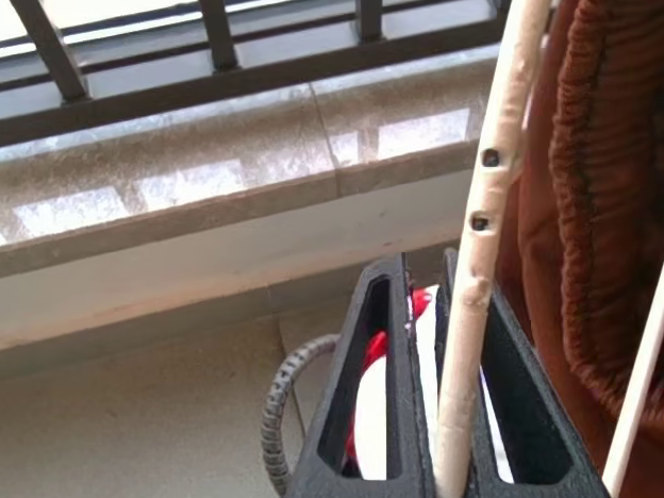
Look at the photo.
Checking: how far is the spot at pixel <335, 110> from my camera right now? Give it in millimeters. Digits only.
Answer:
653
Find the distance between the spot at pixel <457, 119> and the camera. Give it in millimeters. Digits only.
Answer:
648
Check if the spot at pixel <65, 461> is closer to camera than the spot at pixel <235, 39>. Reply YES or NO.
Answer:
NO
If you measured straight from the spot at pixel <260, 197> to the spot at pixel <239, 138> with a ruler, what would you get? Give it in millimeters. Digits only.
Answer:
60
